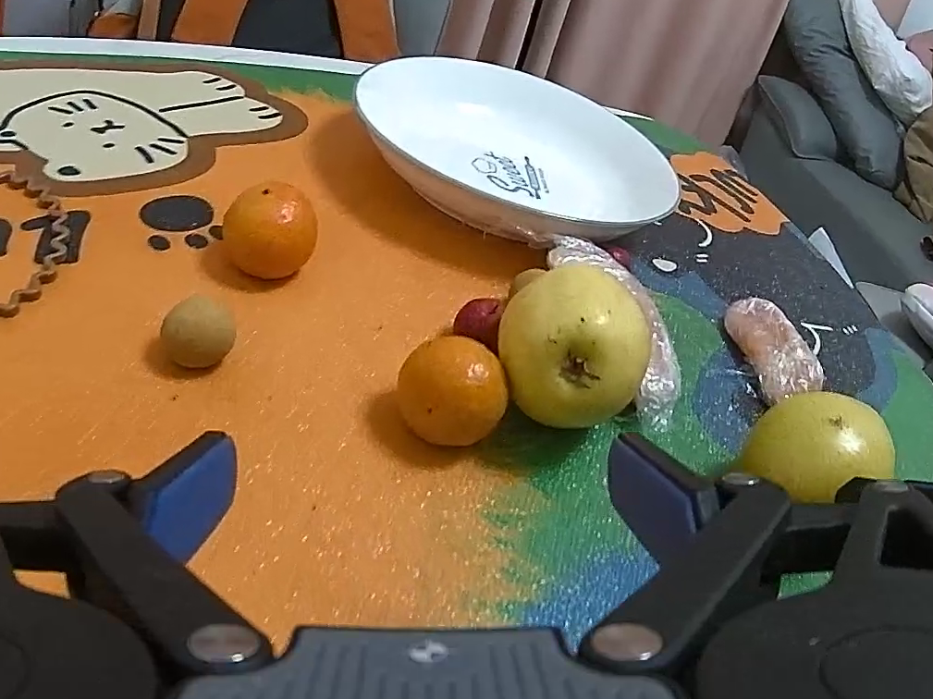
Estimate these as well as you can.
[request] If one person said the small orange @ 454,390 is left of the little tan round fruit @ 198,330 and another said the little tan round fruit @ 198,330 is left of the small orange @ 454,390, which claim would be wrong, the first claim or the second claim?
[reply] the first claim
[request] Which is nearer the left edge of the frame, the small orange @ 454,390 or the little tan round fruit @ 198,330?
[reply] the little tan round fruit
